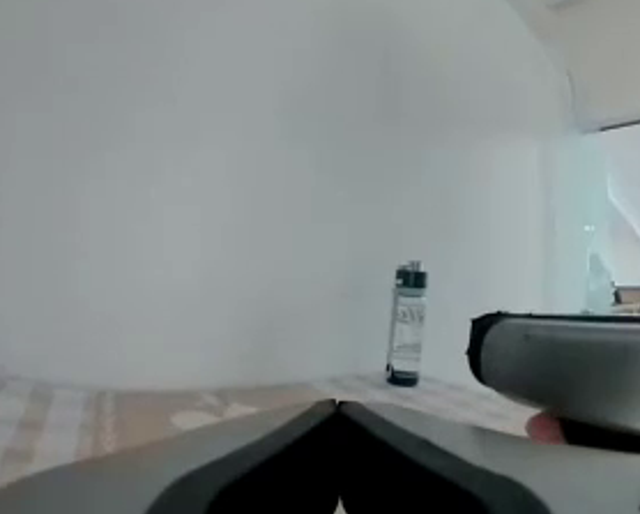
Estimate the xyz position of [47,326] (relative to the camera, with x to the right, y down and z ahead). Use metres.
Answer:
(-0.400, 0.108, 0.443)

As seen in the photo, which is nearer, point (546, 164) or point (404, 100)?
point (404, 100)

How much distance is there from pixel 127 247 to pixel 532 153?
1502 millimetres

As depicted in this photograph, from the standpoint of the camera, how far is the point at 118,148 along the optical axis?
49.4cm

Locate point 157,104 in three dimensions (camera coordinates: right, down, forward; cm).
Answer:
(-27.5, -24.9, 52.2)

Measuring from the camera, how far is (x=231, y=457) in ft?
0.243

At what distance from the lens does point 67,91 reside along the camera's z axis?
17.46 inches

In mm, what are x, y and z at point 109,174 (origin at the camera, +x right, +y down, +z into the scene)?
(-329, -123, 489)

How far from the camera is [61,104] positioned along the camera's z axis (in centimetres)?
44.0

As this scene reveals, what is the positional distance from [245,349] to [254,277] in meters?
0.129

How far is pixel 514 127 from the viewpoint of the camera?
119.8 cm

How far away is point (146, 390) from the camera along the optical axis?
1.676ft

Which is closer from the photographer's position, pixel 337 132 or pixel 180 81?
pixel 180 81

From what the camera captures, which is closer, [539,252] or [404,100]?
[404,100]

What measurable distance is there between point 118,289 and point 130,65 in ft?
1.195

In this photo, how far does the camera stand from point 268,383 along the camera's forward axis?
63.8 cm

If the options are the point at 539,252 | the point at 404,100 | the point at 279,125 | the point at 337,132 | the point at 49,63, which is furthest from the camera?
the point at 539,252

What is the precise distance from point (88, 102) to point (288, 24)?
1.436 feet

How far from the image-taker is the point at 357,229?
2.478 feet

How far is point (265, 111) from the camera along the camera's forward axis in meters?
0.630

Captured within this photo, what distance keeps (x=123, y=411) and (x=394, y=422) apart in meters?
0.467

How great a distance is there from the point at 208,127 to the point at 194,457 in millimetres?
593

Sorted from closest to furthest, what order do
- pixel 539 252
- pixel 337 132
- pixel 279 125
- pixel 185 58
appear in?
pixel 185 58
pixel 279 125
pixel 337 132
pixel 539 252
